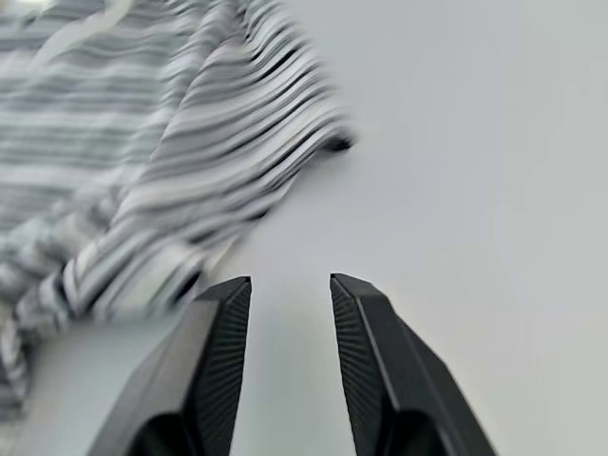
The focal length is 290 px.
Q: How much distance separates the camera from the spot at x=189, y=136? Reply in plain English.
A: The spot at x=189, y=136 is at a depth of 14.4 cm.
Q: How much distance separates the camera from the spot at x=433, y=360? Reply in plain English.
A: The spot at x=433, y=360 is at a depth of 6.1 cm.
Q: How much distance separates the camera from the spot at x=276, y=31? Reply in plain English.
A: The spot at x=276, y=31 is at a depth of 17.1 cm.
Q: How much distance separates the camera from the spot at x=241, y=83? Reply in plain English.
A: The spot at x=241, y=83 is at a depth of 15.7 cm.
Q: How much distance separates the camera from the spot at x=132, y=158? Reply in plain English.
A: The spot at x=132, y=158 is at a depth of 15.5 cm.
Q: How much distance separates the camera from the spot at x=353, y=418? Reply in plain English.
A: The spot at x=353, y=418 is at a depth of 7.1 cm.
